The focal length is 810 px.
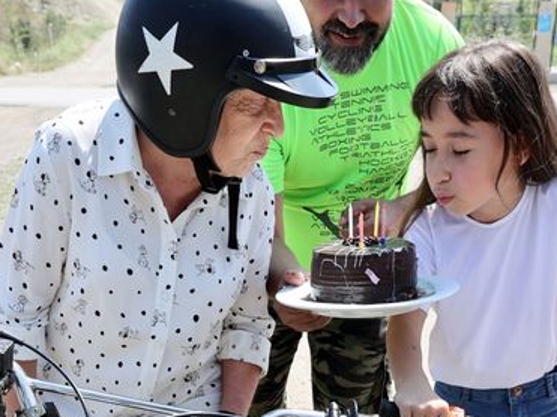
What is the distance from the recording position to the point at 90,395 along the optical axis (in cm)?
180

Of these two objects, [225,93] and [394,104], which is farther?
[394,104]

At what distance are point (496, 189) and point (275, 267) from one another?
721 mm

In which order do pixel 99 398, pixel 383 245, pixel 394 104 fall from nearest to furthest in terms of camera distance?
pixel 99 398, pixel 383 245, pixel 394 104

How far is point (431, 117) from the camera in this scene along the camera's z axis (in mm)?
2465

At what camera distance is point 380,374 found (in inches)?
130

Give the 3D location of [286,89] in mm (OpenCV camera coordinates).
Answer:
(19, -293, 1988)

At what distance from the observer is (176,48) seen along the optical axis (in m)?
2.11

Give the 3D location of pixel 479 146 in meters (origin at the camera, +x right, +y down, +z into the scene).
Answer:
(0.61, -0.19, 2.42)

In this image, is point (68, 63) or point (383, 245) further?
point (68, 63)

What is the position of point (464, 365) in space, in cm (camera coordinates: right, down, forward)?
(58, 49, 251)

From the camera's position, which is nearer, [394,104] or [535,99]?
[535,99]

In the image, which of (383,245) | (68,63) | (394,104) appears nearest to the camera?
(383,245)

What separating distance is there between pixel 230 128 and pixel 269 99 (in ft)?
0.42

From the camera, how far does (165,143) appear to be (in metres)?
2.13

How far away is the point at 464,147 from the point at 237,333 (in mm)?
881

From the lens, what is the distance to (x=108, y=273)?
2131mm

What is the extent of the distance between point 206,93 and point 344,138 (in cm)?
98

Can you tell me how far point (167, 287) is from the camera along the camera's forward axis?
7.07ft

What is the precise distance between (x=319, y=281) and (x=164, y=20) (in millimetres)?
788

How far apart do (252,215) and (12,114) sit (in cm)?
1606

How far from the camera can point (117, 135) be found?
2158mm

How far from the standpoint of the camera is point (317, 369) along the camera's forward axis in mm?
3305
